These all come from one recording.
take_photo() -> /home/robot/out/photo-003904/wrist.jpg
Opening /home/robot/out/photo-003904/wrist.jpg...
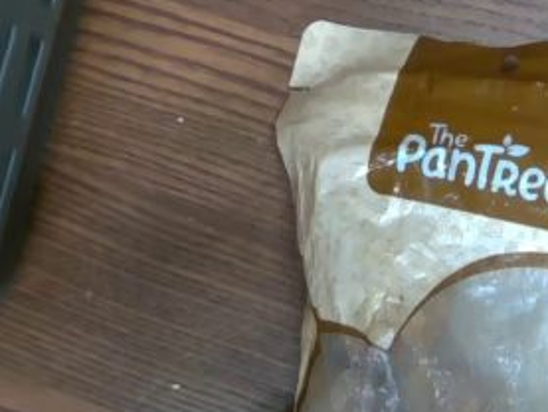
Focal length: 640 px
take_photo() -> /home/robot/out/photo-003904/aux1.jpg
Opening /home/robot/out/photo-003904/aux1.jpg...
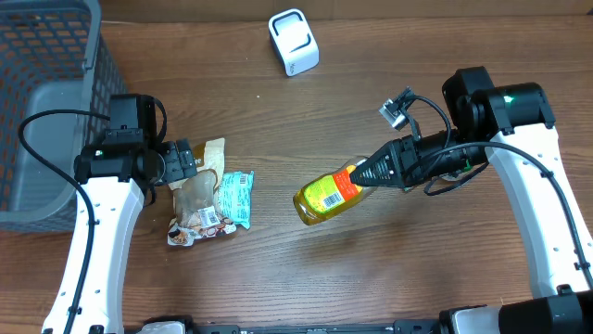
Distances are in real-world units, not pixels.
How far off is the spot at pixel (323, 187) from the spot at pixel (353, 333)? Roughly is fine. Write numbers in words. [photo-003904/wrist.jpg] forty-nine millimetres
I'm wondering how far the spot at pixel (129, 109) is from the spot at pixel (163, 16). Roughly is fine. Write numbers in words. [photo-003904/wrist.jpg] thirty-eight millimetres
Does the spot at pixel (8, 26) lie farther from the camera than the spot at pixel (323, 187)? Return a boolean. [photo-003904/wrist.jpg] false
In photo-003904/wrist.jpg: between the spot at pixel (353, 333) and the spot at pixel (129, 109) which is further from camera the spot at pixel (129, 109)
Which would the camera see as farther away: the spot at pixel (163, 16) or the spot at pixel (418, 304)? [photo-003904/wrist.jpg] the spot at pixel (163, 16)
